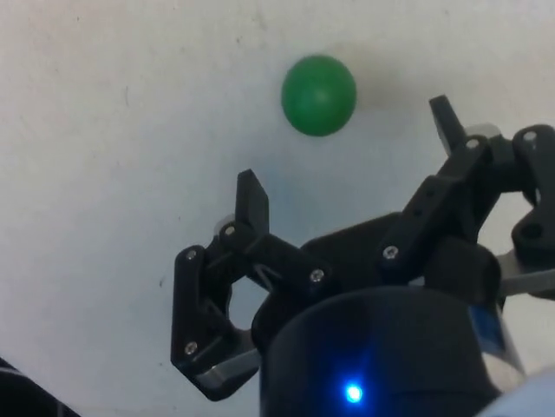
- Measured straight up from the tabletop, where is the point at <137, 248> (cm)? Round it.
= 0
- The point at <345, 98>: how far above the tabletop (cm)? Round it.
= 3
